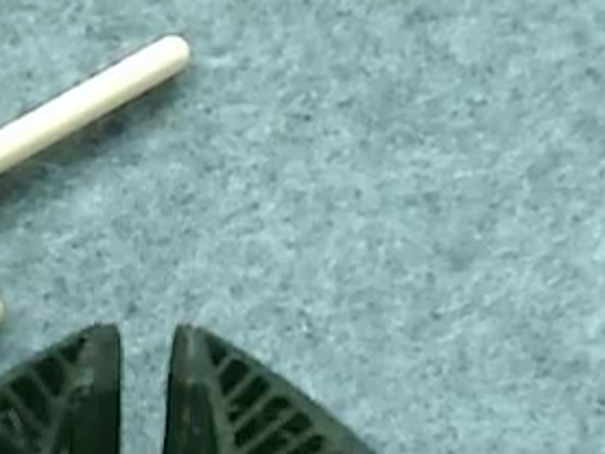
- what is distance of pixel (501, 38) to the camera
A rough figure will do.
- 9 in.
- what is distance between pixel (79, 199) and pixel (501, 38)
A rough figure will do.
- 4 in.
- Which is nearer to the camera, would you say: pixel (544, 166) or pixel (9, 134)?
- Pixel (9, 134).
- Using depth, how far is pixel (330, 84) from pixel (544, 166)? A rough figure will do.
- 2 in.
